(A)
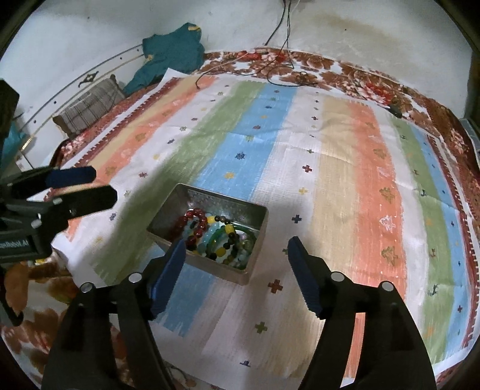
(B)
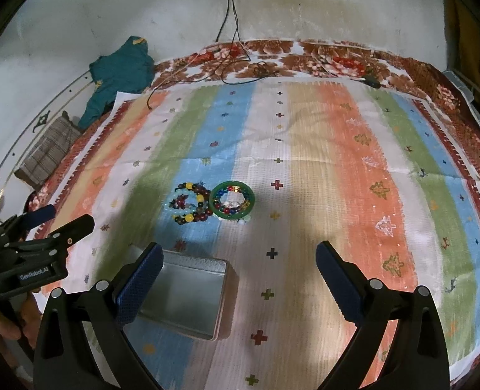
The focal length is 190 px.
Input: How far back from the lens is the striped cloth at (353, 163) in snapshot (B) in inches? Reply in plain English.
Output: The range from the camera to the striped cloth at (353, 163) in snapshot (B) is 12.5 in.
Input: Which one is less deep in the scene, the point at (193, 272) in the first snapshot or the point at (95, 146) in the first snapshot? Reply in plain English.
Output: Of the point at (193, 272) in the first snapshot and the point at (95, 146) in the first snapshot, the camera is closer to the point at (193, 272) in the first snapshot.
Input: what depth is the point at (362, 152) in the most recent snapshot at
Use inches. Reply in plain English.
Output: The distance between the camera and the point at (362, 152) in the most recent snapshot comes out to 13.0 in.
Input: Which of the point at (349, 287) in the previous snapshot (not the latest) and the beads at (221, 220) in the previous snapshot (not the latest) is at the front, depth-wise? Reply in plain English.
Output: Looking at the point at (349, 287) in the previous snapshot (not the latest) and the beads at (221, 220) in the previous snapshot (not the latest), what sits nearer the lens is the point at (349, 287) in the previous snapshot (not the latest).
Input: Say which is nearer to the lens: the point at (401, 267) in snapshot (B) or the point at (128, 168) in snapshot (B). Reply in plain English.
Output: Of the point at (401, 267) in snapshot (B) and the point at (128, 168) in snapshot (B), the shallower in depth is the point at (401, 267) in snapshot (B).
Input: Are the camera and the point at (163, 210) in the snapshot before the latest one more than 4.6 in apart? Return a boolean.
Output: true
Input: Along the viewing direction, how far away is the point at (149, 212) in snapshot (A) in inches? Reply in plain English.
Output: The distance from the camera to the point at (149, 212) in snapshot (A) is 12.2 in.
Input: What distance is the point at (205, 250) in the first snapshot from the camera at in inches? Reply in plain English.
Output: From where the picture was taken, the point at (205, 250) in the first snapshot is about 10.4 in away.
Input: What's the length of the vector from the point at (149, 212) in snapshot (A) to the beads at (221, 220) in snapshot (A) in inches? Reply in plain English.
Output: The distance separating the point at (149, 212) in snapshot (A) and the beads at (221, 220) in snapshot (A) is roughly 5.5 in.
